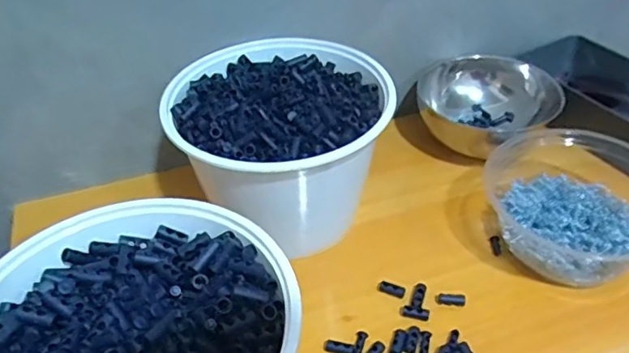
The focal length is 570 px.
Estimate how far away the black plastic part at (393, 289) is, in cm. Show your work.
Edges: (378, 285), (404, 293)
Physical span ~ 2.1 cm
Span in the image = sqrt((404 - 378)**2 + (293 - 285)**2) = 27 px
Distance = focal length * physical span / span in the image = 570 * 2.1 / 27 = 44.3 cm
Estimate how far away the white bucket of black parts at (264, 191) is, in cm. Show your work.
Edges: (159, 108), (396, 108)
Physical span ~ 19.2 cm
Span in the image = 396 - 159 = 237 px
Distance = focal length * physical span / span in the image = 570 * 19.2 / 237 = 46.2 cm
